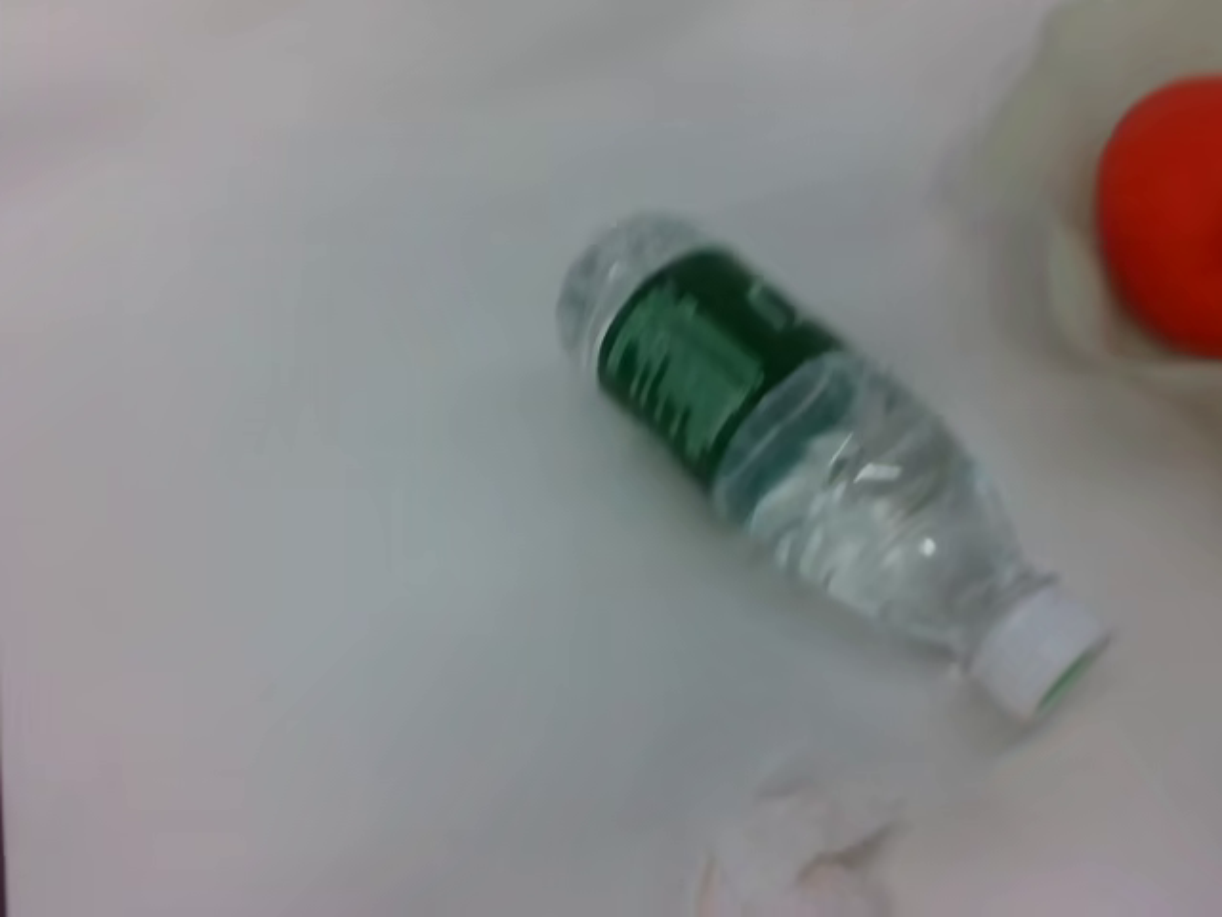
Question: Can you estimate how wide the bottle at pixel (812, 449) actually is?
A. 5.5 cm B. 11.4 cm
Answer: A. 5.5 cm

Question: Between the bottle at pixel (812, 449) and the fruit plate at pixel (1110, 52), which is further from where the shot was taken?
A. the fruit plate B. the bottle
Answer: A. the fruit plate

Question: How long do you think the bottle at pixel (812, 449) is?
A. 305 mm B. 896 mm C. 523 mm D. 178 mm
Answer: D. 178 mm

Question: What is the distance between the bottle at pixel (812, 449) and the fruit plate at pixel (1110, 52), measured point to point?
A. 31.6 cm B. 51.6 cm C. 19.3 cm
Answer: C. 19.3 cm

